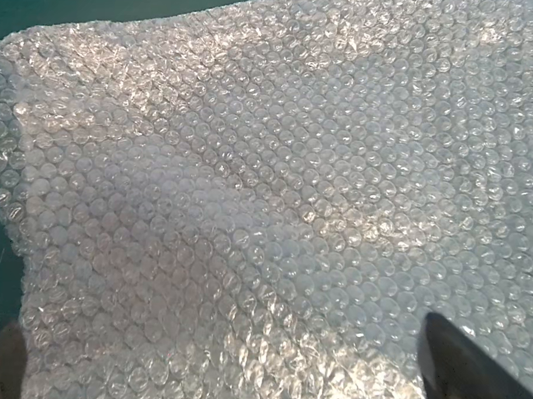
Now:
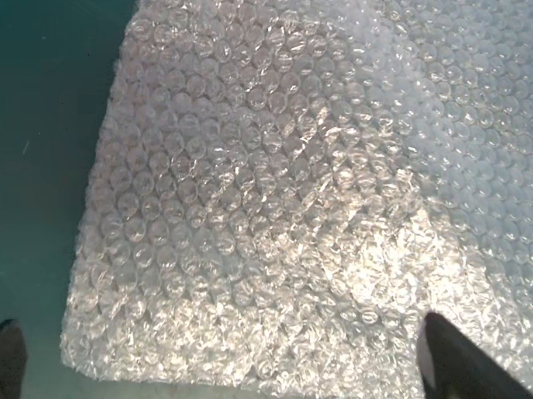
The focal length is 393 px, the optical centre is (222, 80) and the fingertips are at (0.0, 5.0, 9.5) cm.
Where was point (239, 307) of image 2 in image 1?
out of view
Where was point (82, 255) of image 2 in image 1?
out of view
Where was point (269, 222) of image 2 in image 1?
out of view
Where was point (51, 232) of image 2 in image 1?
out of view
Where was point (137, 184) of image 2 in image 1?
out of view
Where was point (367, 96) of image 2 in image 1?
[244, 280]
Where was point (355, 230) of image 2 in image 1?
out of view
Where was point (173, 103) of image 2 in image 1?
[77, 374]
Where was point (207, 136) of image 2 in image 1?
[114, 390]
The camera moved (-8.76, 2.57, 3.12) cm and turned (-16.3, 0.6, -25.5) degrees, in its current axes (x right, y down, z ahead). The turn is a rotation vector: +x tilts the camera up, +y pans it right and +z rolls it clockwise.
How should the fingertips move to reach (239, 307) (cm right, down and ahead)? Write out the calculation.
In image 1: out of view, so can't triangulate
Depth by eye ≈ 16.4 cm
Right of the camera ≈ 0.7 cm
Down from the camera ≈ 8.9 cm
From the fingertips = (right, down, depth) - fingertips = (0.7, 8.9, 16.4) - (0.0, 5.0, 9.5) = (0.7, 3.9, 6.9) cm
Between the fingers? no
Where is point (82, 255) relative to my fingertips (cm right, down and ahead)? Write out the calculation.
In image 1: out of view, so can't triangulate
Depth by eye ≈ 16.1 cm
Right of the camera ≈ -5.8 cm
Down from the camera ≈ 6.7 cm
From the fingertips = (right, down, depth) - fingertips = (-5.8, 6.7, 16.1) - (0.0, 5.0, 9.5) = (-5.8, 1.7, 6.6) cm
Between the fingers? no
